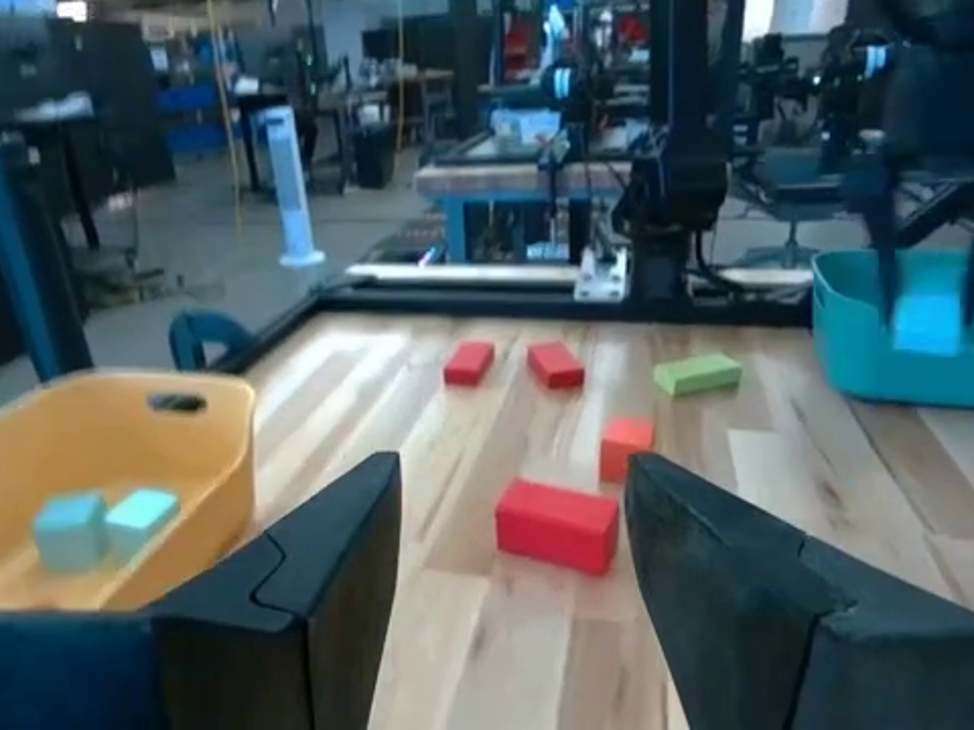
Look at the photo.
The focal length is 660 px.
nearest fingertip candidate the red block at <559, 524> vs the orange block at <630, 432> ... red block
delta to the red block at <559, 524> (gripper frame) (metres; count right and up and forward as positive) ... [0.039, -0.133, 0.192]
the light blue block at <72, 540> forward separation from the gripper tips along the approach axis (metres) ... 0.205
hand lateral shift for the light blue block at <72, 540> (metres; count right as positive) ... -0.222
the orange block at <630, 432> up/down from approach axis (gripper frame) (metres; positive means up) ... -0.120
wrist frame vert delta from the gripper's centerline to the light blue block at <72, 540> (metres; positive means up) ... -0.153
